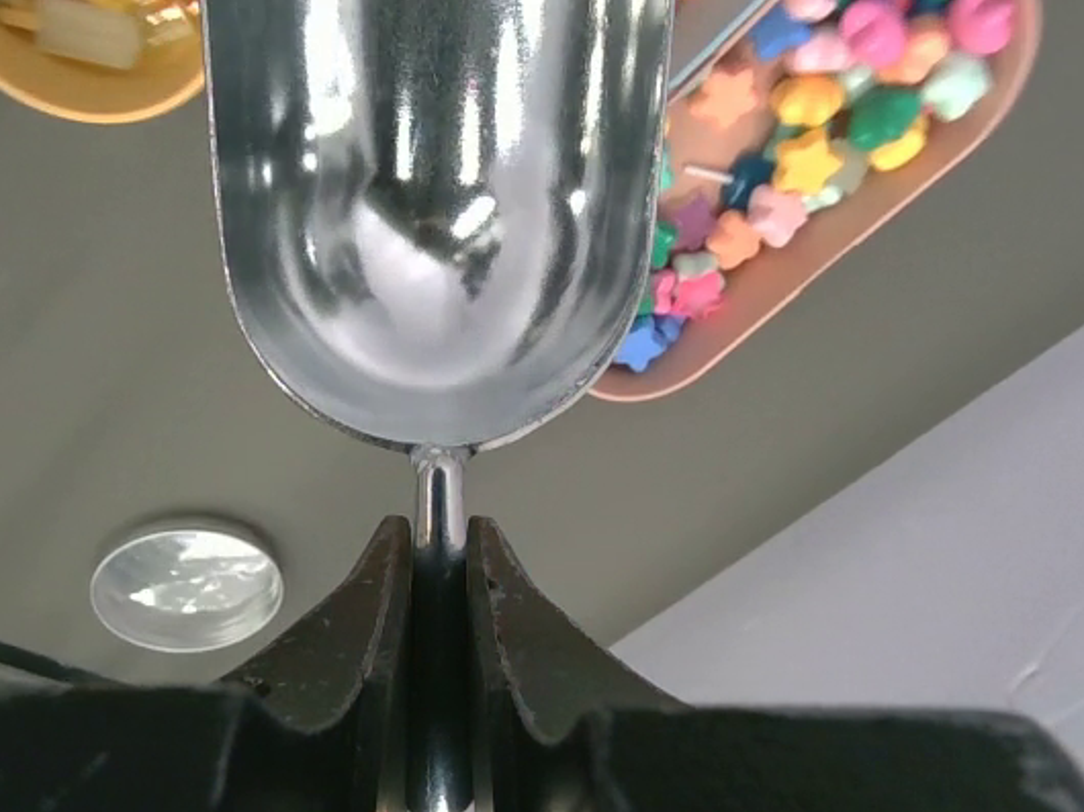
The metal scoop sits ten centimetres from the camera.
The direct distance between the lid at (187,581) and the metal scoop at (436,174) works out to thirty-three centimetres.
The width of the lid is nine centimetres.
